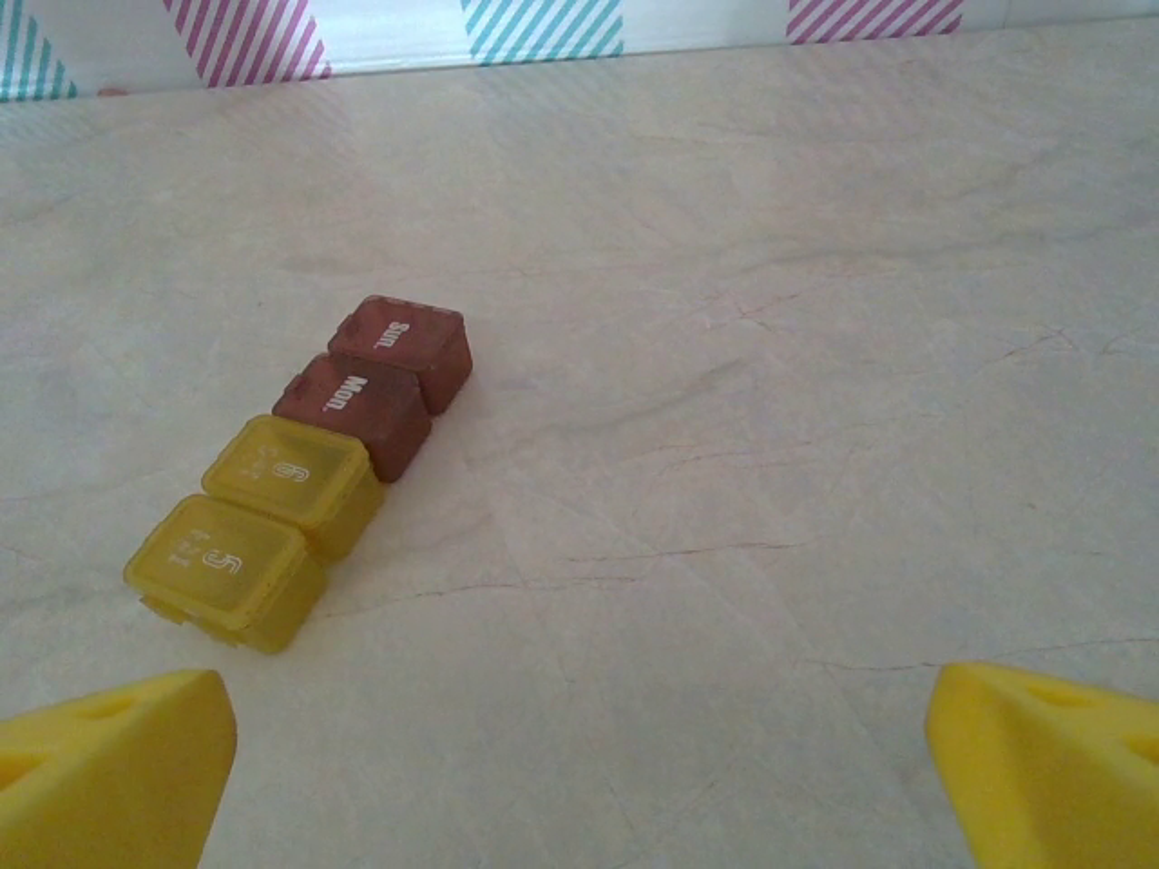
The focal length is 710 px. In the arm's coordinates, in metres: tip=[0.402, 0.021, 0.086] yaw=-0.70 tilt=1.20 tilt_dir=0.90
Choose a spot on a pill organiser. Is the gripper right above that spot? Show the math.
Pill organiser: at (299, 475)
Where the gripper would land: (614, 844)
Offset right in the picture ≈ -0.079 m
Offset up in the picture ≈ 0.084 m
Picture right, in the arm's axes = (cos(yaw), sin(yaw)) = (cos(-0.70), sin(-0.70)) = (0.765, -0.644)
Picture up, in the arm's axes = (-sin(yaw), cos(yaw)) = (0.644, 0.765)
Move = offset right × picture right + offset up × picture up = -0.079 × (0.765, -0.644) + 0.084 × (0.644, 0.765) = (-0.006, 0.115) m
Target = tip + move = (0.402, 0.021) + (-0.006, 0.115) = (0.396, 0.136) m
Distance to move = √((-0.006)² + 0.115²) = 0.115 m
Lined up (within 0.02 m)? 0.115 ≥ 0.02, so no
